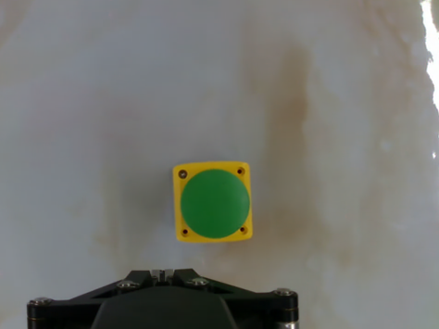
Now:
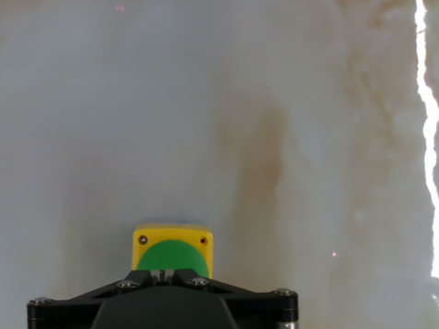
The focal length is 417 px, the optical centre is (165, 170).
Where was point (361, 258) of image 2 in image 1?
[389, 185]
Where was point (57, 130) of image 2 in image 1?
[88, 83]
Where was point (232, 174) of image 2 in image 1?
[259, 114]
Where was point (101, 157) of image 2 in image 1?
[131, 106]
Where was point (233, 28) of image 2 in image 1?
out of view
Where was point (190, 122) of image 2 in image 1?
[215, 67]
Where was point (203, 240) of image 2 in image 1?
[240, 170]
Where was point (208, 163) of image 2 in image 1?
[235, 105]
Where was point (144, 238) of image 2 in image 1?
[184, 172]
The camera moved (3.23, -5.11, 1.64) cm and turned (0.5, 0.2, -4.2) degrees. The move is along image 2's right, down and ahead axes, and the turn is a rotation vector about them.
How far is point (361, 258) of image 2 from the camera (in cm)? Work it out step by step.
In image 1: (389, 185)
Lens distortion: small
Corrected for the turn = (389, 185) rotated by (-0.5, -0.2, 4.2) degrees = (385, 205)
Disparity in y = 205 - 258 = -53 px
Pixels from centre = 205 - 170 = 35 px
Depth = (focal length · move down - pixels from centre · move ahead) / disparity = (417 · (-5.11) - 35 · 1.64) / (-53) = (-2130.87 - 57.4) / (-53) = -2188.27 / (-53) = 41.3 cm
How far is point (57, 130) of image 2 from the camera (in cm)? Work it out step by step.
In image 1: (88, 83)
Lens distortion: small
Corrected for the turn = (88, 83) rotated by (-0.5, -0.2, 4.2) degrees = (93, 81)
Disparity in y = 81 - 130 = -49 px
Pixels from centre = 81 - 170 = -89 px
Depth = (focal length · move down - pixels from centre · move ahead) / disparity = (417 · (-5.11) - (-89) · 1.64) / (-49) = (-2130.87 - (-145.96)) / (-49) = -1984.91 / (-49) = 40.5 cm
